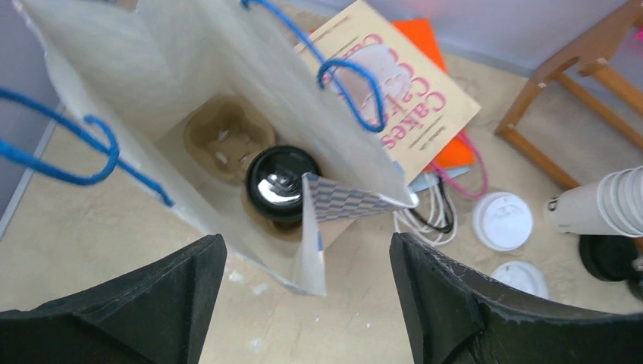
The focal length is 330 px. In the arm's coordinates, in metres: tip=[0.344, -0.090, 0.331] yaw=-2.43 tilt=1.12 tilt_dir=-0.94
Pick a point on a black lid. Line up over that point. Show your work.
Black lid: at (280, 164)
Where the gripper would land: (281, 265)
Offset right in the image: about -0.011 m
Offset up in the image: about 0.106 m
Image right, in the arm's axes = (cos(yaw), sin(yaw)) = (cos(-2.43), sin(-2.43)) = (-0.757, -0.653)
Image up, in the arm's axes = (-sin(yaw), cos(yaw)) = (0.653, -0.757)
Move = offset right * image right + offset up * image up = -0.011 * (-0.757, -0.653) + 0.106 * (0.653, -0.757) = (0.078, -0.073) m
Goal = tip + move = (0.344, -0.090) + (0.078, -0.073) = (0.422, -0.163) m
Distance to move = sqrt(0.078^2 + (-0.073)^2) = 0.107 m
Lined up to begin with (within 0.02 m)? 0.107 >= 0.02, so no
